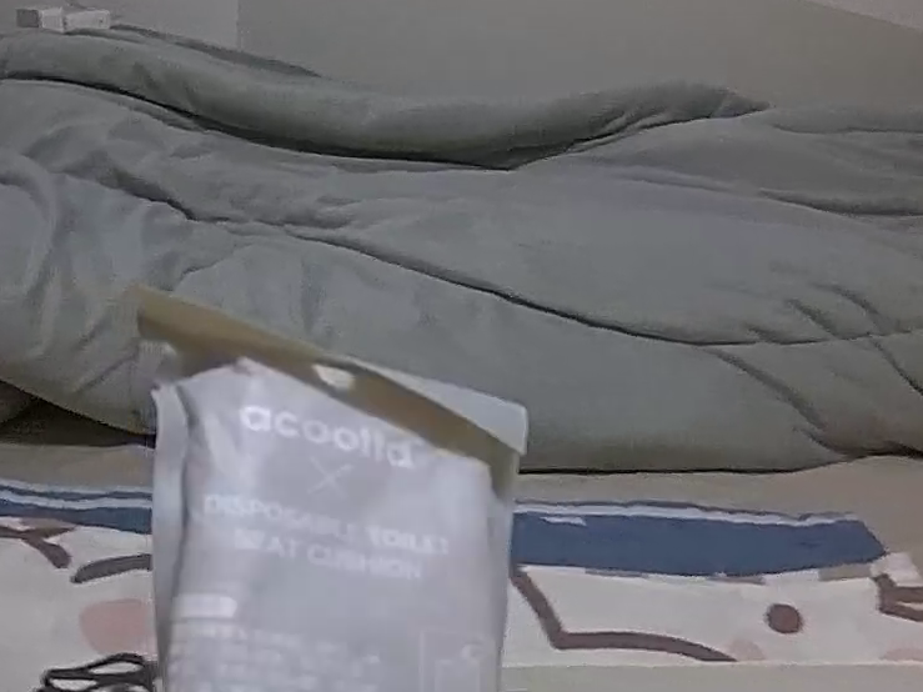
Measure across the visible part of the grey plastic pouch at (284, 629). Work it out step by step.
Real size ≈ 4.9 cm
Edges: (158, 628), (503, 631)
Size in pixels = √((503 - 158)² + (631 - 628)²) = 345 px
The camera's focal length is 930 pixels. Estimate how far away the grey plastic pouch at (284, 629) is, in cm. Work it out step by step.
Depth = focal length × real size / size in pixels = 930 × 4.9 / 345 = 13.2 cm
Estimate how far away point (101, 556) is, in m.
0.54
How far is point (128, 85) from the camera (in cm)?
86.6
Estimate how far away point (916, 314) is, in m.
0.69
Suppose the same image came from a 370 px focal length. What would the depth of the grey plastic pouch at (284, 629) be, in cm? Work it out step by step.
Depth = focal length × real size / size in pixels = 370 × 4.9 / 345 = 5.3 cm
